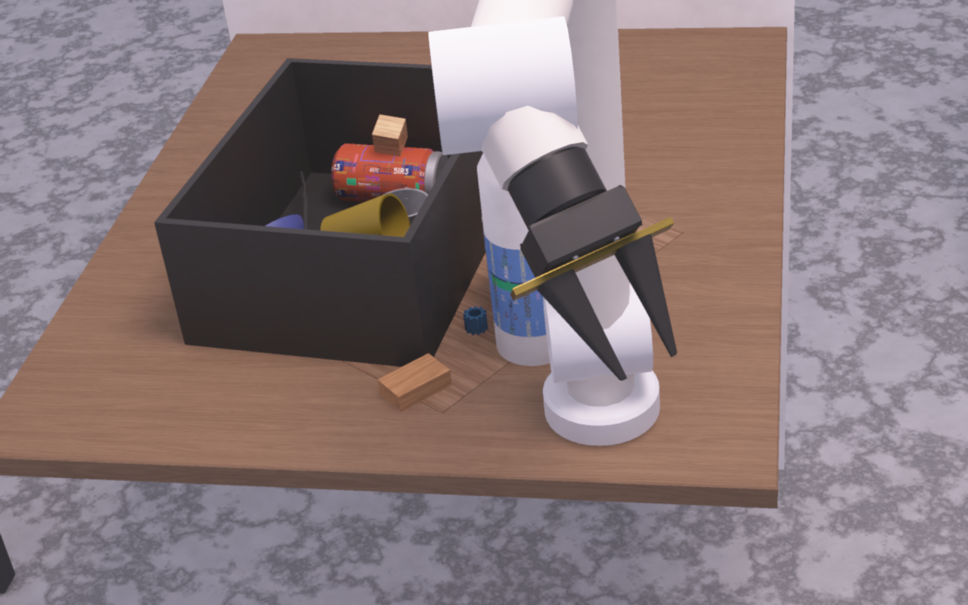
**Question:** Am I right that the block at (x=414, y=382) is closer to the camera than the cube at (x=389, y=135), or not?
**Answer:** yes

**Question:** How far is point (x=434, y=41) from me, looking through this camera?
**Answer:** approximately 1.15 metres

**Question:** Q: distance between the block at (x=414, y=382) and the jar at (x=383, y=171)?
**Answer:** approximately 0.39 metres

